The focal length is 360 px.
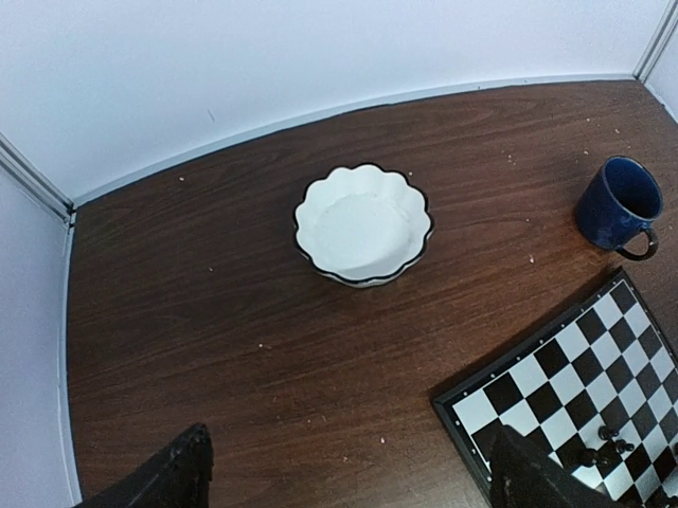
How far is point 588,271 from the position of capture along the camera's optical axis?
0.358 meters

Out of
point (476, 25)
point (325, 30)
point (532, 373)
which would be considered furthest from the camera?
point (476, 25)

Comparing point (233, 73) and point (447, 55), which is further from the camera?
point (447, 55)

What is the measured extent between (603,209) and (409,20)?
340 mm

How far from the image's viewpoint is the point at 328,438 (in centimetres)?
30.9

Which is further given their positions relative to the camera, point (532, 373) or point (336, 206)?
point (336, 206)

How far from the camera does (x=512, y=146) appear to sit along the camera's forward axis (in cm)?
44.1

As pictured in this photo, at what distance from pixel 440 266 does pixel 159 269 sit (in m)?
0.331

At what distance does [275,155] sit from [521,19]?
431 mm

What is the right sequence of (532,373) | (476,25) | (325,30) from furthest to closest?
(476,25), (325,30), (532,373)

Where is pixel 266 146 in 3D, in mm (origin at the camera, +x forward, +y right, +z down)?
(466, -113, -163)

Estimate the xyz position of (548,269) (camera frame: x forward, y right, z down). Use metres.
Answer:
(0.363, 0.227, 0.006)

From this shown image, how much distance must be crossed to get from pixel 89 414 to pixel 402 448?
360 millimetres

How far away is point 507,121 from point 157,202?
51.6 cm

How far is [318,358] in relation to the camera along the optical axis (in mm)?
342

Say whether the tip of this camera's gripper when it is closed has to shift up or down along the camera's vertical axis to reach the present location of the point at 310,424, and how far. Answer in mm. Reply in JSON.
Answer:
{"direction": "down", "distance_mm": 100}

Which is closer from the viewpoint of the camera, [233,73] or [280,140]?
[233,73]

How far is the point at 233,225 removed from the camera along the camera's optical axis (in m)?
0.415

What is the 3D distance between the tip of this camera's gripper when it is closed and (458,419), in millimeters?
239

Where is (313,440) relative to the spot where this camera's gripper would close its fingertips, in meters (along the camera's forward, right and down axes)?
(0.216, -0.035, 0.114)

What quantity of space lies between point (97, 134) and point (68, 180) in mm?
114

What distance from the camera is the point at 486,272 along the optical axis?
368mm

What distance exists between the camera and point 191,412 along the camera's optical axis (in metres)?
0.325

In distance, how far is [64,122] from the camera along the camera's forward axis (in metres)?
0.358

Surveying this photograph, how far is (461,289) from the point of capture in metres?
0.362

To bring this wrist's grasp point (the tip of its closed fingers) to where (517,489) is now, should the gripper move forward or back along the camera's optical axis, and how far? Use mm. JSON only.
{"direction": "back", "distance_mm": 20}

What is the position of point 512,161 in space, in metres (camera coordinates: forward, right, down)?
(0.431, 0.218, -0.138)
